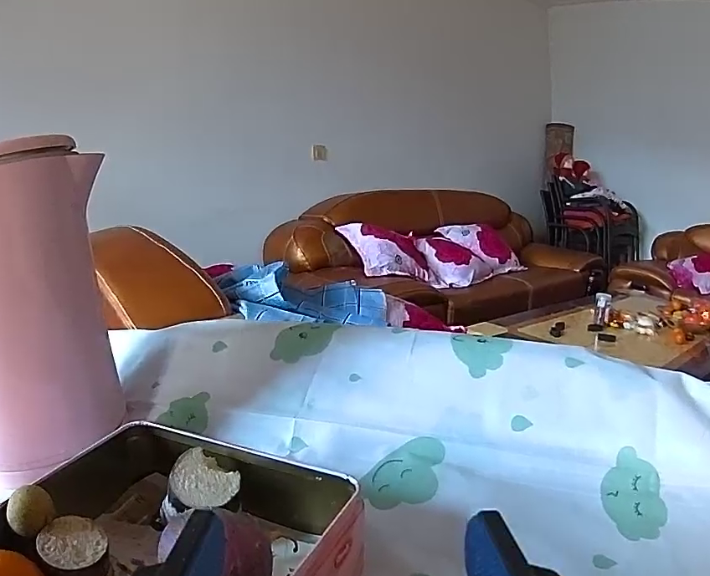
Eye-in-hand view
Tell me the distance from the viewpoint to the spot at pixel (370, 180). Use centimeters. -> Close to 318.8 cm.
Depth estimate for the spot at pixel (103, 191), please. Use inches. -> I'd estimate 88.0 in.
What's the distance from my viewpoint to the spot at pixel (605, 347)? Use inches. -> Around 59.2 in.
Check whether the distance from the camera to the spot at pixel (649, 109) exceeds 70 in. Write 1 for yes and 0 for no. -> 1
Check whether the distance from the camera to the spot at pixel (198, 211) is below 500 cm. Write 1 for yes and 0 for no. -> 1
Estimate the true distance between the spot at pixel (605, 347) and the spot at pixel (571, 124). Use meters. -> Roughly 3.404 m in a straight line.
